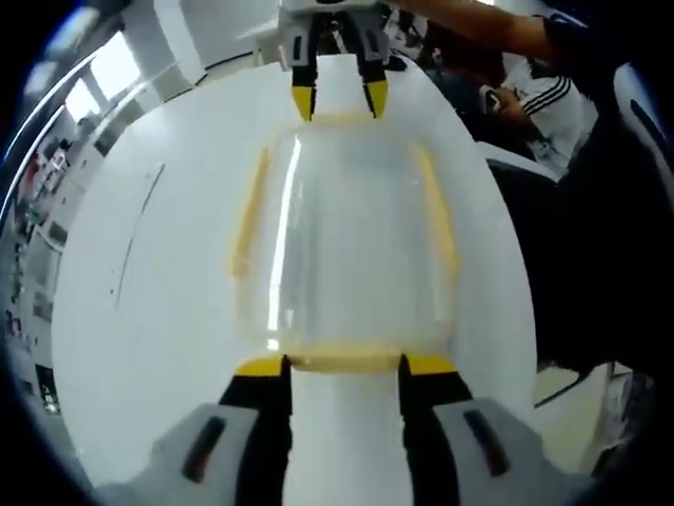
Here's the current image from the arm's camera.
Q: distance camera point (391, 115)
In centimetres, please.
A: 31.1 cm
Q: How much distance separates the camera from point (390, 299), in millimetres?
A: 198 mm
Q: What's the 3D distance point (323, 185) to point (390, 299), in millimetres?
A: 149 mm
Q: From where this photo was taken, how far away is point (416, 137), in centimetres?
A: 28.5 cm
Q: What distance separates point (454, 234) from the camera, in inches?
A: 8.7 in
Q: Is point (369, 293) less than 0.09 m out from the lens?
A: nope
